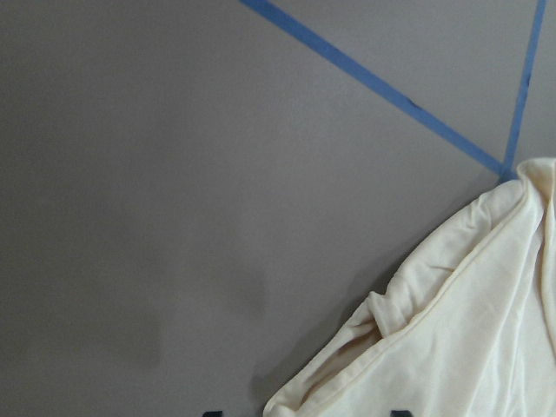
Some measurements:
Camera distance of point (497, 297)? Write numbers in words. Ten inches.
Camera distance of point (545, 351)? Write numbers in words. Twelve inches.
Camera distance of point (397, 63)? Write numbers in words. Ten inches.
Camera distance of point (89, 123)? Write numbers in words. Seven inches.
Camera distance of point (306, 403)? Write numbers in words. Eight inches.
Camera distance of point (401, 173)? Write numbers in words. Ten inches.
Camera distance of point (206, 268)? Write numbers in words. Eight inches.
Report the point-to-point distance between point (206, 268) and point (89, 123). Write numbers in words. Three inches.
